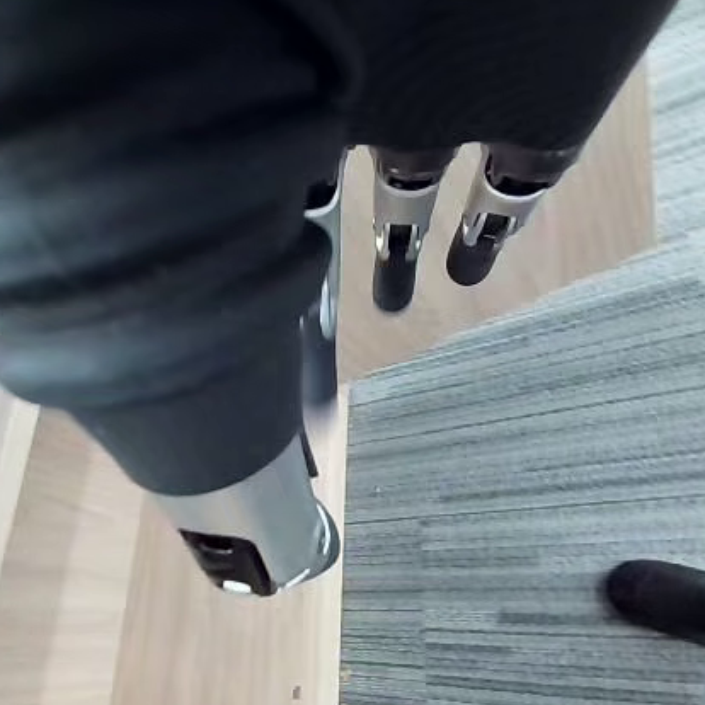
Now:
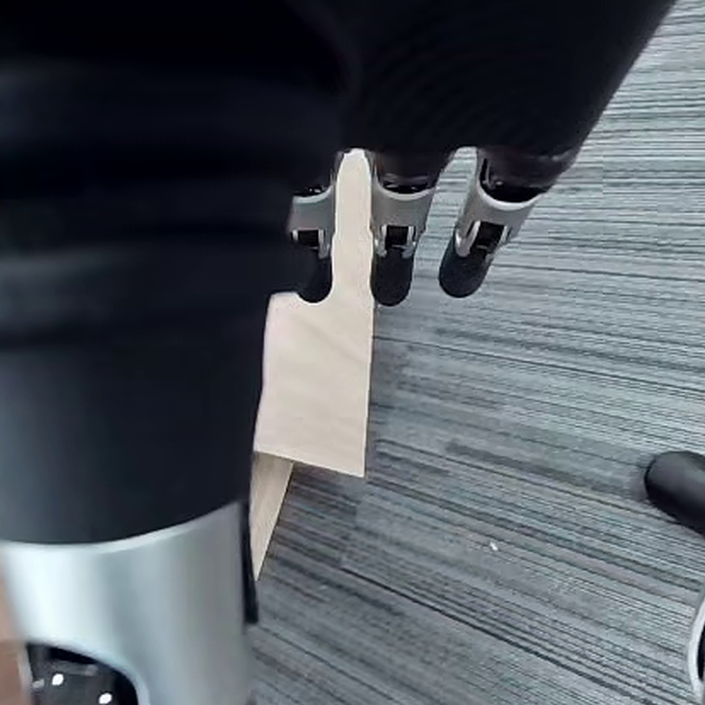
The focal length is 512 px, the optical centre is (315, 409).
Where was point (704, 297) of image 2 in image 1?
[689, 404]
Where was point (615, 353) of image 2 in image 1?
[629, 477]
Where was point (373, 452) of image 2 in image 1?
[422, 645]
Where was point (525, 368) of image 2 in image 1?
[545, 514]
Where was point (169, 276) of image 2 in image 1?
on the gripper
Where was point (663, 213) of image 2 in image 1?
[613, 341]
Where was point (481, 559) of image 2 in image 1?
out of view
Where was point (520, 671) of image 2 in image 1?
out of view
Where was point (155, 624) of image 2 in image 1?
moved
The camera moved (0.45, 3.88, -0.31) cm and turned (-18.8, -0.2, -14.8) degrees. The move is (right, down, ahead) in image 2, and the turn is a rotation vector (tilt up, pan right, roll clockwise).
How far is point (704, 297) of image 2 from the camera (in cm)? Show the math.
Match in image 1: (689, 404)
Lens distortion: small
Without the rotation = (689, 404) rotated by (18.8, 0.2, 14.8) degrees = (712, 333)
Shift in y = 333 - 297 = 36 px
Pixels from centre = 333 - 409 = -76 px
Depth = (focal length * move down - pixels from centre * move ahead) / shift = (512 * 3.88 - (-76) * (-0.31)) / 36 = (1986.56 - 23.56) / 36 = 1963 / 36 = 54.5 cm
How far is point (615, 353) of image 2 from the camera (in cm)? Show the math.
Match in image 1: (629, 477)
Lens distortion: small
Without the rotation = (629, 477) rotated by (18.8, 0.2, 14.8) degrees = (621, 387)
Shift in y = 387 - 353 = 34 px
Pixels from centre = 387 - 409 = -22 px
Depth = (focal length * move down - pixels from centre * move ahead) / shift = (512 * 3.88 - (-22) * (-0.31)) / 34 = (1986.56 - 6.82) / 34 = 1979.74 / 34 = 58.2 cm
